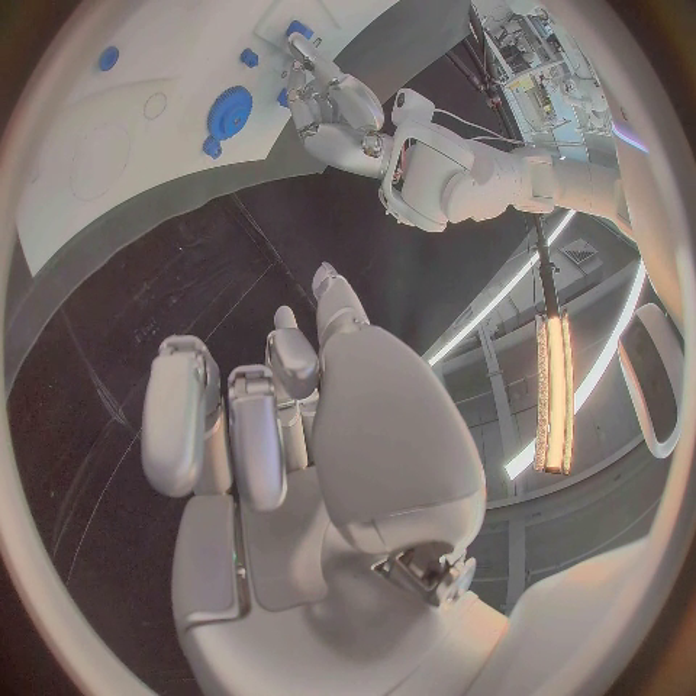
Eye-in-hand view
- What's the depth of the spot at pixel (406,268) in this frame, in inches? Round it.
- Approximately 41in.
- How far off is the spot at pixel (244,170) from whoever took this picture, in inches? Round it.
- About 11in from the camera.
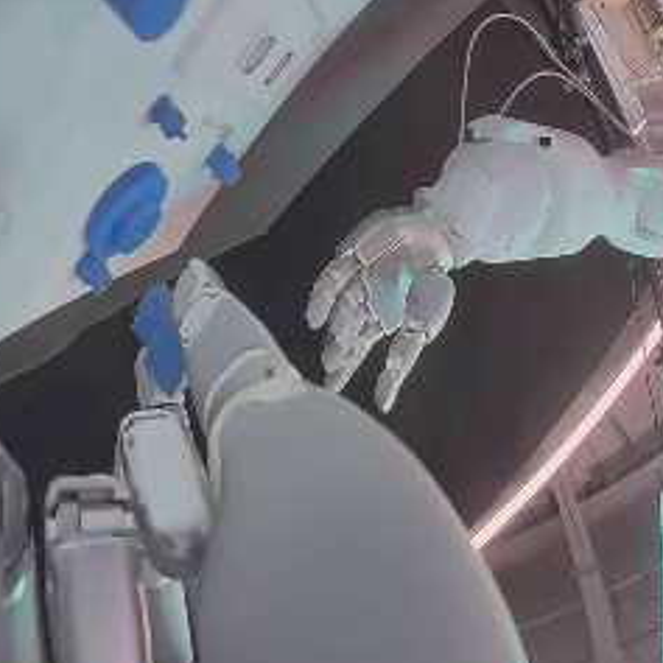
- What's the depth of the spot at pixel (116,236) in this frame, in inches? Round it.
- Approximately 8in.
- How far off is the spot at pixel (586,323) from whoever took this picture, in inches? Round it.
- About 48in from the camera.
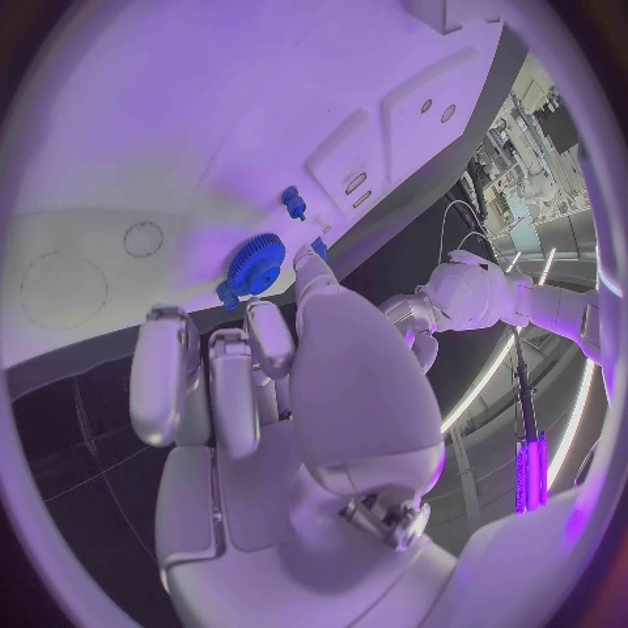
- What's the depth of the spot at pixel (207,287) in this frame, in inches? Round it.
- Approximately 6in.
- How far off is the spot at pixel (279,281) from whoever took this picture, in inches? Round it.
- About 11in from the camera.
